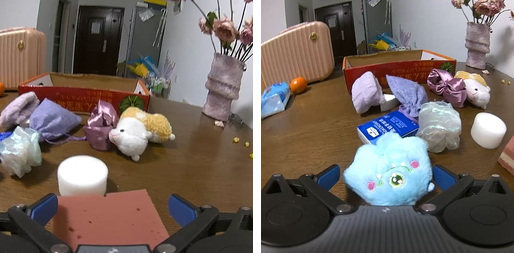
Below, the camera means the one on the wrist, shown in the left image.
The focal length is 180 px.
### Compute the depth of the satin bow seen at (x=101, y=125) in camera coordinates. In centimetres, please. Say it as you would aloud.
Twenty-nine centimetres.

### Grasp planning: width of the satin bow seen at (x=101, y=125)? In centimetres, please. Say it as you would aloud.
Four centimetres.

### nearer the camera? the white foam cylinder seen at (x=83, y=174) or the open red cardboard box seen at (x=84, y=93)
The white foam cylinder.

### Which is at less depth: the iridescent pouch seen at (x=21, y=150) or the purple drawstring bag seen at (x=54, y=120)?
The iridescent pouch.

